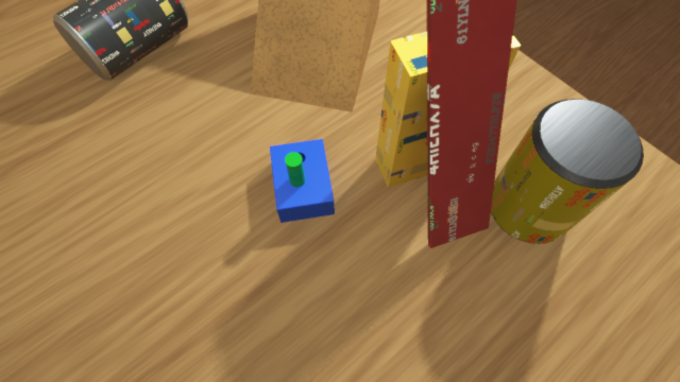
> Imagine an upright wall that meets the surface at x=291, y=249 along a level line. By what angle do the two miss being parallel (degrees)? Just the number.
90
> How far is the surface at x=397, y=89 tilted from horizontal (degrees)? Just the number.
90
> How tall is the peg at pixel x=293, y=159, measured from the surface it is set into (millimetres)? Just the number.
35
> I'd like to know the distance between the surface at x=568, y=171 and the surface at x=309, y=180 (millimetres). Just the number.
198
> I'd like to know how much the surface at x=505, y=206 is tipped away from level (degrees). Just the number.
90
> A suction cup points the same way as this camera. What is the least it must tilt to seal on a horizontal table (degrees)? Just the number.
28
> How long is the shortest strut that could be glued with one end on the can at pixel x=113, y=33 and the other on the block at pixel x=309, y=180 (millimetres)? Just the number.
184
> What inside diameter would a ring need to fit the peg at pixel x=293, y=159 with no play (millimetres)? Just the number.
14
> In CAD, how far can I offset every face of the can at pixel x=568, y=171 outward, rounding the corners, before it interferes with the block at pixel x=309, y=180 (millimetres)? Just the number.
139
